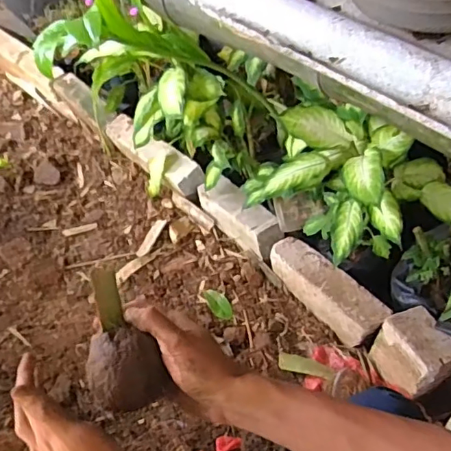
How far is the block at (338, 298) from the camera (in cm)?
114.4
